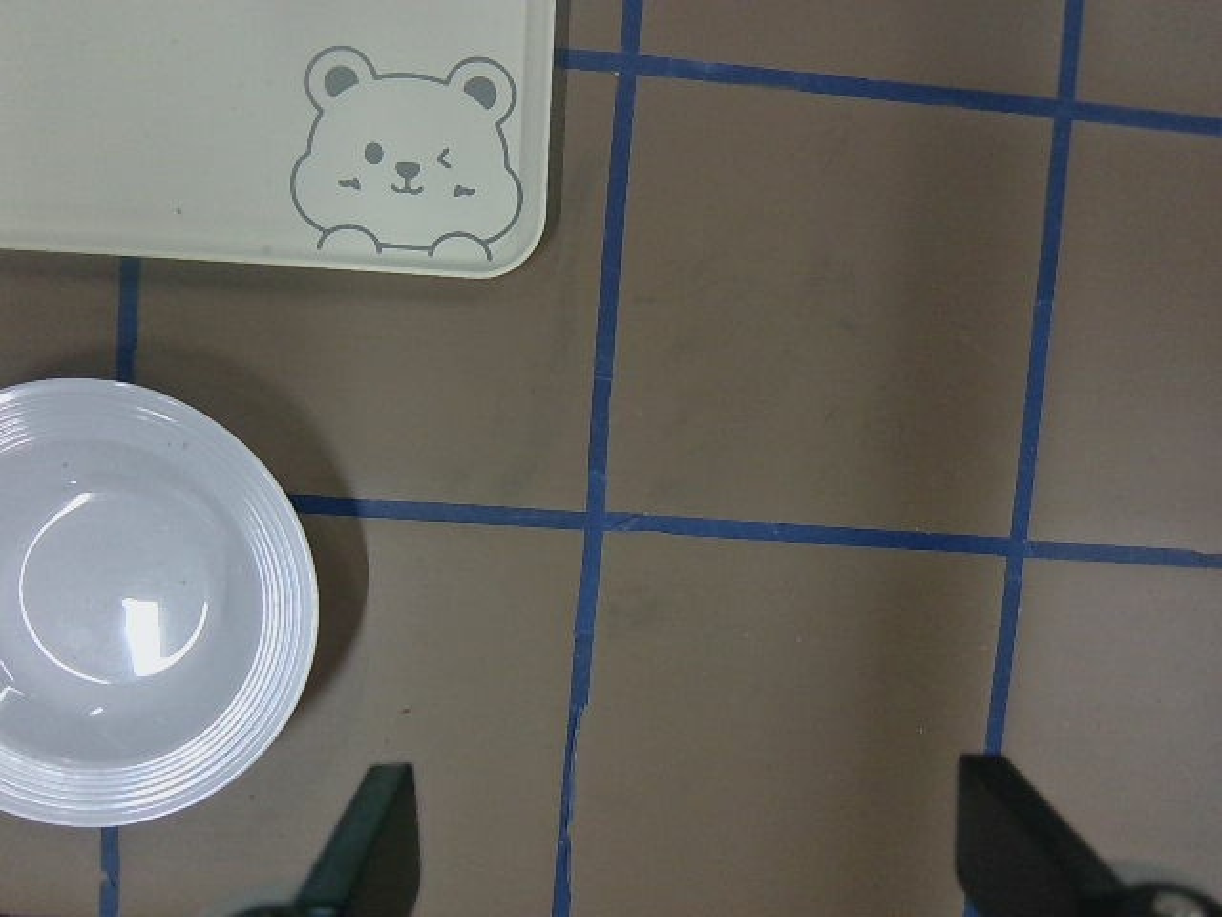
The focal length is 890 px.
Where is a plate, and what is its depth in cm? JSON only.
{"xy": [159, 591], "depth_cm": 45.9}
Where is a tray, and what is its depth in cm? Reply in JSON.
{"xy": [367, 134], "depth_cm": 44.9}
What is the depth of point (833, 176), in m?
0.47
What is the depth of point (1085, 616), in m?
0.51
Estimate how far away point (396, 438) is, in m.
0.47
